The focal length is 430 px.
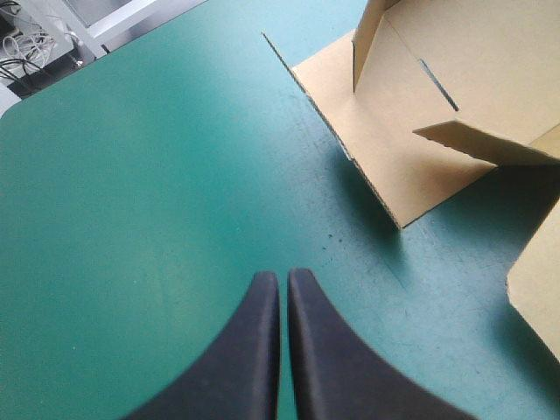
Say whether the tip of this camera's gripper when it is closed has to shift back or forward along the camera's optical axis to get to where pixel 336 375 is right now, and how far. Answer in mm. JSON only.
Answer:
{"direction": "back", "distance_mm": 51}

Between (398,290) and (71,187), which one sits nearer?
(398,290)

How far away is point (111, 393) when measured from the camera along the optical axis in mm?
390

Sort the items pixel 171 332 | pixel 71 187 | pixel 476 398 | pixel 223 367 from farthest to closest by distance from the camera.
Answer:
1. pixel 71 187
2. pixel 171 332
3. pixel 476 398
4. pixel 223 367

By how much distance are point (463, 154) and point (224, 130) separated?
0.258 meters

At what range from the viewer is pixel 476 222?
1.203 feet

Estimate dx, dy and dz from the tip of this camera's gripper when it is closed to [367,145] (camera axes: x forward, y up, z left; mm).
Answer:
(237, 67, -73)

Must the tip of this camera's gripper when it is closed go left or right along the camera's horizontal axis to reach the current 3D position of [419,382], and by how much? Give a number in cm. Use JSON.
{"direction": "right", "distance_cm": 10.4}

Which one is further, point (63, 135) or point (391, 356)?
point (63, 135)

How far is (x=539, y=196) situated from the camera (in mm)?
362

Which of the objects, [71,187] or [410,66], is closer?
[410,66]

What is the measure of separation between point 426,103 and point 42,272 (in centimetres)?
43.1

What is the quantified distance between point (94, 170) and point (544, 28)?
1.601 feet

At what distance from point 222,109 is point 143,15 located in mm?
1651

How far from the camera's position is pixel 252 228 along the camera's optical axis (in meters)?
0.428

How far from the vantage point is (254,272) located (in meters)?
0.405

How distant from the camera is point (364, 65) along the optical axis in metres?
0.374

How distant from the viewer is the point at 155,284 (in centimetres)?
43.0

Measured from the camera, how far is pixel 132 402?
0.381 m

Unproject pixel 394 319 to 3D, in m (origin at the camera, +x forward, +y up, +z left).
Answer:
(0.349, -0.105, -0.094)

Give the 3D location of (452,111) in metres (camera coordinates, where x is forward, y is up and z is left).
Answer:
(0.359, 0.064, -0.145)

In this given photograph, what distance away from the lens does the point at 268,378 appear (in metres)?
0.071

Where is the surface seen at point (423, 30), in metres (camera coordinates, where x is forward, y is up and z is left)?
(0.371, 0.135, -0.124)

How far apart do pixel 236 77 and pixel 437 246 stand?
0.314 metres

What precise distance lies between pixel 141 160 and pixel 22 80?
5.890ft

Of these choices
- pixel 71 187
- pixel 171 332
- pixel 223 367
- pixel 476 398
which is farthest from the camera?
pixel 71 187

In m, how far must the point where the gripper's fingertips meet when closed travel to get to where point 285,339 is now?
0.263
